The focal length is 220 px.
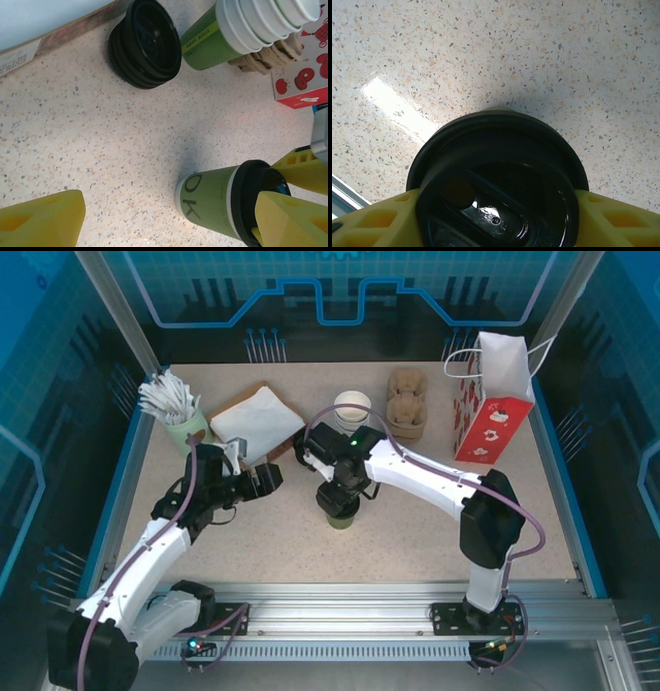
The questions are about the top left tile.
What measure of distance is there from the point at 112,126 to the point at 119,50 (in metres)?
0.09

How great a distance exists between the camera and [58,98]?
225mm

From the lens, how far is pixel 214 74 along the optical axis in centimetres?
39.4

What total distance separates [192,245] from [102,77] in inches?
9.73

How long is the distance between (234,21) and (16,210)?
10.44 inches

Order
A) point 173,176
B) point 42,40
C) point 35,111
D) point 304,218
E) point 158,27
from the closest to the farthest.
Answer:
point 304,218
point 42,40
point 35,111
point 158,27
point 173,176

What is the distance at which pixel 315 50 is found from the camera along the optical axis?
0.47 metres

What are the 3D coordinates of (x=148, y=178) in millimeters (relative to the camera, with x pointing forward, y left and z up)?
(270, 20, -69)

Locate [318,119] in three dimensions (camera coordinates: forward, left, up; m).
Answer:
(0.143, -0.104, 0.003)

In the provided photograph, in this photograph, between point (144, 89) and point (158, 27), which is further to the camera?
point (144, 89)

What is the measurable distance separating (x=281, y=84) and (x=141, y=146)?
41.4 cm

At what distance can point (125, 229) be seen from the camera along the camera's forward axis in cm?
23.9

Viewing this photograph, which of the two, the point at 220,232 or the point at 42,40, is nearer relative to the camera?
the point at 42,40

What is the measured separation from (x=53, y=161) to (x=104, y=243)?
0.325 ft

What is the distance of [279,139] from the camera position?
0.49m

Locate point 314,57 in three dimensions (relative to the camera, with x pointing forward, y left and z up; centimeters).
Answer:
(46.5, -33.1, 14.6)

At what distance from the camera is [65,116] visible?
22.6cm

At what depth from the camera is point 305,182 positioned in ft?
0.71

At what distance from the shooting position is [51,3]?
0.22 metres

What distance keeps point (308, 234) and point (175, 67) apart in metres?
0.23

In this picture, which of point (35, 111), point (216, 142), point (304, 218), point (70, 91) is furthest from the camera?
point (216, 142)

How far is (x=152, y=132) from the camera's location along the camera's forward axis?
288 mm

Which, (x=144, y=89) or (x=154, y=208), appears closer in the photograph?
(x=154, y=208)
